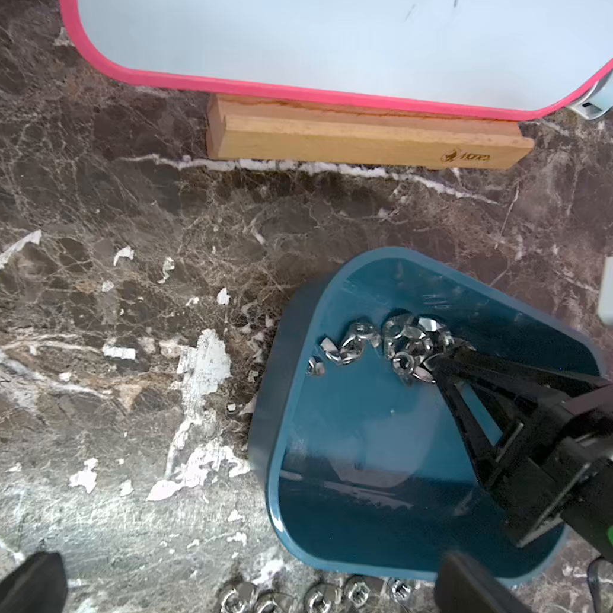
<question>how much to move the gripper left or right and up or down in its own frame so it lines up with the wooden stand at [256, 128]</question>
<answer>0.3 cm right, 9.0 cm up</answer>
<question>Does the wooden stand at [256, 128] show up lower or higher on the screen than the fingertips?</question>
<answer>higher</answer>
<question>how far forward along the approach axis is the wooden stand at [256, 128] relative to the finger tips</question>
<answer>13.5 cm</answer>
